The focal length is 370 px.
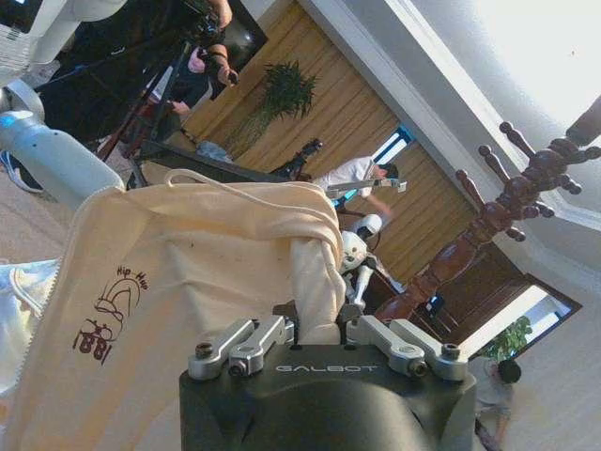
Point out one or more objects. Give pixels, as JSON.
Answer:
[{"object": "dark red printed logo", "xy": [111, 315]}]

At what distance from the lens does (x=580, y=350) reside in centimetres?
366.8

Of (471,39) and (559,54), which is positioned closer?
(559,54)

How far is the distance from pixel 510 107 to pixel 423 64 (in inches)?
34.71

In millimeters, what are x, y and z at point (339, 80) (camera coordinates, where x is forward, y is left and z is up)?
(4682, -564, 1892)

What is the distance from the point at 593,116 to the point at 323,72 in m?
4.117

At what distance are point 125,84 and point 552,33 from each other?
7.781ft

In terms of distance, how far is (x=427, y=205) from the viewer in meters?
5.126

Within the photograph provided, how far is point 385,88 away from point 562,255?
3.030m

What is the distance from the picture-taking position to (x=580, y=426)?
3209 millimetres

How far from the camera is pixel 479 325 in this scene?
15.961 feet

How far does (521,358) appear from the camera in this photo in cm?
398.8

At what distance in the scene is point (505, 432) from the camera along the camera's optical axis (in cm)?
362.4

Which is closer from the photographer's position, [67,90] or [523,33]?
[67,90]

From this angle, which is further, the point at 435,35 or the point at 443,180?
the point at 443,180

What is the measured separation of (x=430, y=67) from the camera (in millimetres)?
3374

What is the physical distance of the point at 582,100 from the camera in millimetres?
2337

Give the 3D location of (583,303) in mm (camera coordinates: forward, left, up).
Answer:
(3982, -3162, -830)
